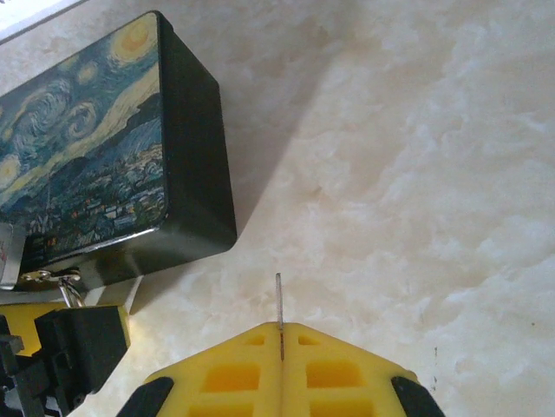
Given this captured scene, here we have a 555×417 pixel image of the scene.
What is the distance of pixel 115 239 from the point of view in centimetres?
20.7

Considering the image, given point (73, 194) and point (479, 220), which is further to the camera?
point (73, 194)

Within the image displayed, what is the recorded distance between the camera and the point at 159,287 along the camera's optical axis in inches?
11.37

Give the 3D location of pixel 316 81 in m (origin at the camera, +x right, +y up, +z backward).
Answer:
(0.033, 0.109, -0.285)

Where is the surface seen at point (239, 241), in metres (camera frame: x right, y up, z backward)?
(-0.030, -0.024, -0.271)

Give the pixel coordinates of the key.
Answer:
[278,300]

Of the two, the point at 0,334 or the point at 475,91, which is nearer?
the point at 0,334

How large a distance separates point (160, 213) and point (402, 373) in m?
0.167

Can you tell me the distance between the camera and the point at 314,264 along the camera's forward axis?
0.795 ft

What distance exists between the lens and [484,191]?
8.38 inches

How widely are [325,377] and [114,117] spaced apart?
0.231m

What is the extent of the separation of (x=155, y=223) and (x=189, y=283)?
9.3cm

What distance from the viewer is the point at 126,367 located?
0.280 m

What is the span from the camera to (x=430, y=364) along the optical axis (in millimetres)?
198

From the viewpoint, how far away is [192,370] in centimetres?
6.7

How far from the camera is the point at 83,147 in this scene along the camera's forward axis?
0.243 meters

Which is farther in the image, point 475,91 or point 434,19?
point 434,19

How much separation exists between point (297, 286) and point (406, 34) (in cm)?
21.2
